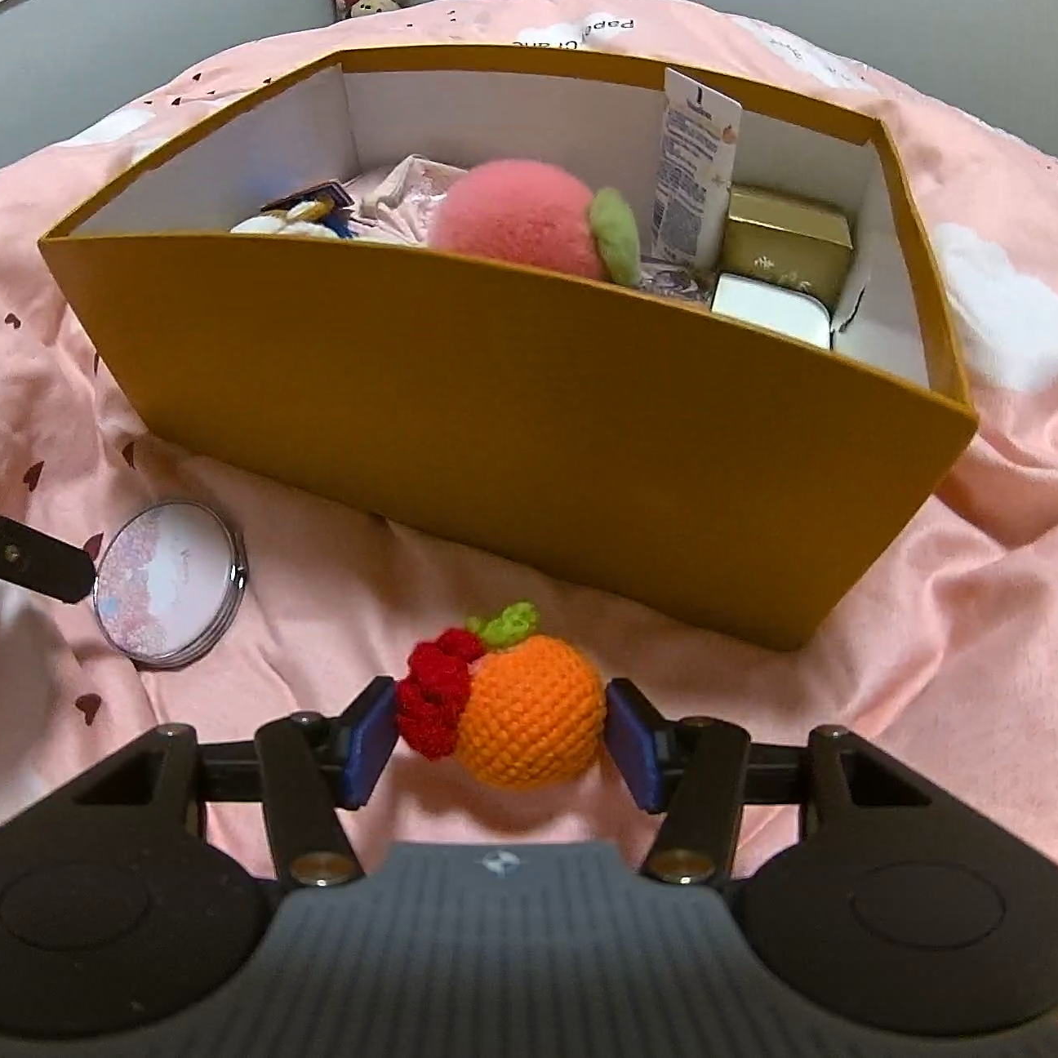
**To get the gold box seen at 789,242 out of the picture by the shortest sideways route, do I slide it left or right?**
Right

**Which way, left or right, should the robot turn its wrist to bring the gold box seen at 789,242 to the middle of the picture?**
Right

